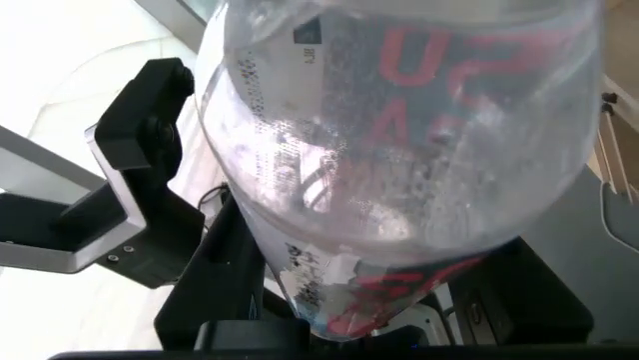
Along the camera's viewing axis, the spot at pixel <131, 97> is 7.6 inches out.
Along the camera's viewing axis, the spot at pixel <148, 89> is 7.9 inches out.
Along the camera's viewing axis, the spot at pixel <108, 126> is 6.8 inches out.
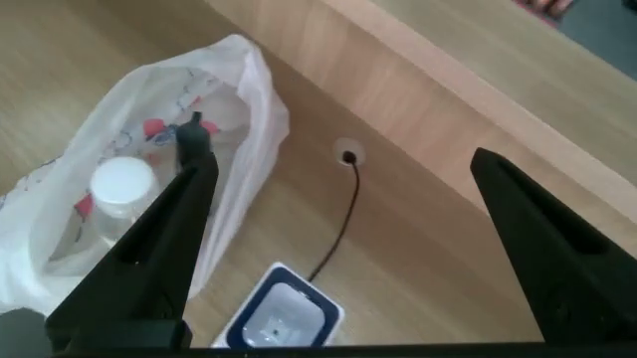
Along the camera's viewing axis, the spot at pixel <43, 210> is 10.1 inches out.
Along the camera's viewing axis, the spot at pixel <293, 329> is 14.0 inches out.
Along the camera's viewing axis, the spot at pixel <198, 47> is 20.4 inches out.
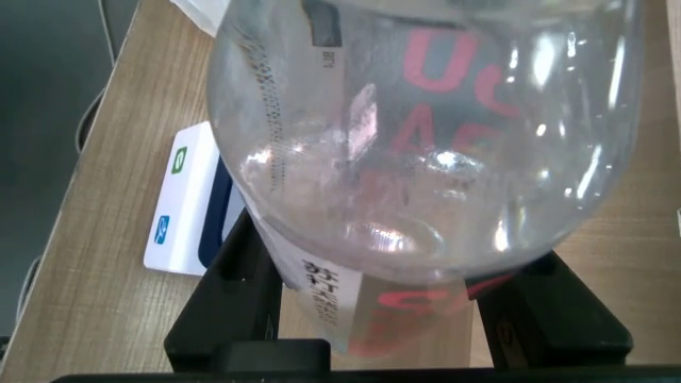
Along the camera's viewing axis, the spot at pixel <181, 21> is 10.6 inches out.
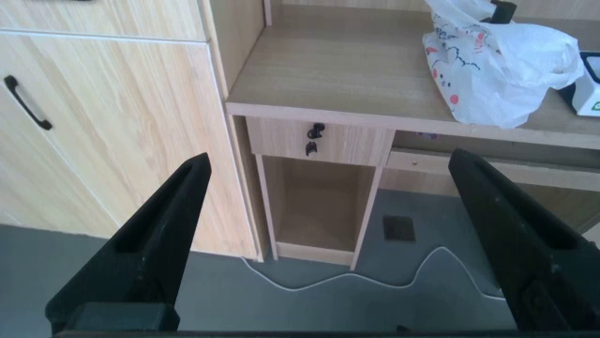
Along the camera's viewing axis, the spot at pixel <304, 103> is 20.2 inches out.
